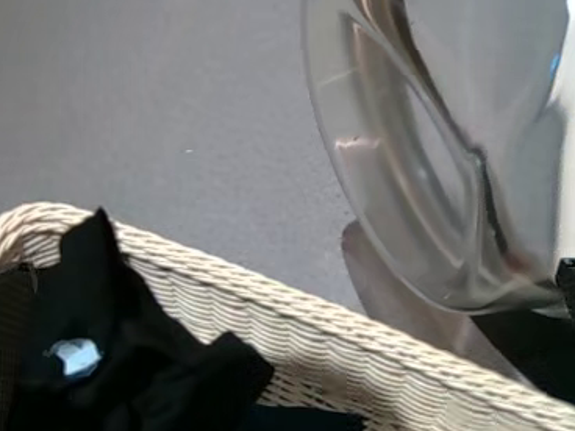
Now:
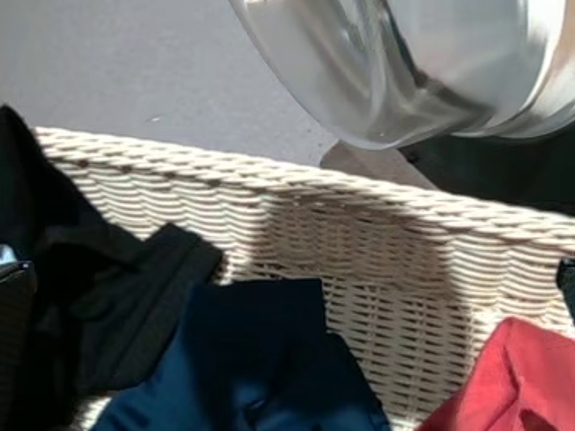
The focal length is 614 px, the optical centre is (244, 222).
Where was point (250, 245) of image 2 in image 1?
[304, 369]
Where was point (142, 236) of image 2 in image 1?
[202, 337]
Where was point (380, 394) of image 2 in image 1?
out of view
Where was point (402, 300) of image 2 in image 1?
out of view
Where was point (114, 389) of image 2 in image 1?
out of view
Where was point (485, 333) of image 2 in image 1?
out of view
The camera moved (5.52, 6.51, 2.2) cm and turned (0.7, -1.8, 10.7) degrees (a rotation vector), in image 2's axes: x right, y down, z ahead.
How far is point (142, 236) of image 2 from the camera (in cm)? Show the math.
In image 1: (202, 337)
Lens distortion: small
Corrected for the turn = (202, 337) rotated by (-0.7, 1.8, -10.7) degrees = (244, 349)
Disparity in y = 349 - 236 = 113 px
Pixels from centre = 349 - 222 = 127 px
Depth = (focal length × move down - pixels from centre × move ahead) / disparity = (614 × 6.51 - 127 × 2.2) / 113 = (3997.14 - 279.4) / 113 = 3717.74 / 113 = 32.9 cm
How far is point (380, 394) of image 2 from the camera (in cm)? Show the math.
In image 1: out of view, so can't triangulate
Depth by eye ≈ 28.8 cm
